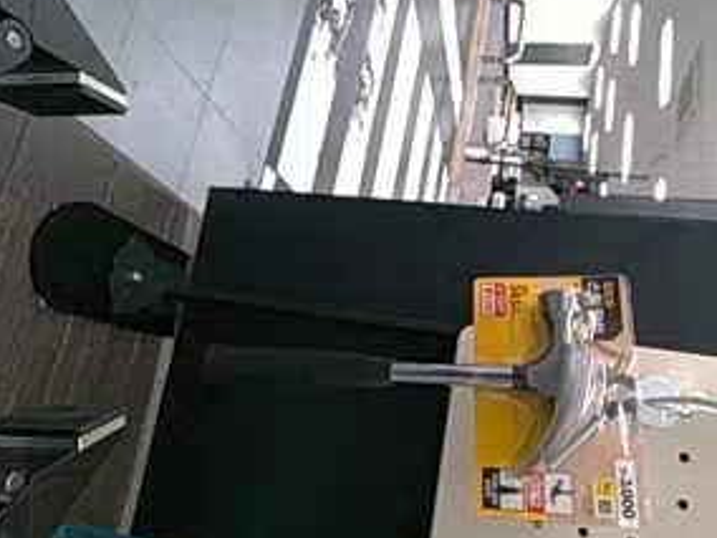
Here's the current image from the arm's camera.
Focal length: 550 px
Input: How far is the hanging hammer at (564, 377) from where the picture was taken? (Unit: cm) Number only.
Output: 29.2
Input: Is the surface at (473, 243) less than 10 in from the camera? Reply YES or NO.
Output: NO.
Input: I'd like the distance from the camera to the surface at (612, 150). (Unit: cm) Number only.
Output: 489.5
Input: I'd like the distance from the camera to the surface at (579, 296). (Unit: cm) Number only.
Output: 31.2
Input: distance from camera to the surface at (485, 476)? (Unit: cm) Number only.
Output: 30.3
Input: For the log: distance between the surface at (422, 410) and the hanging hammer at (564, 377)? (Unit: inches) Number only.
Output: 6.3
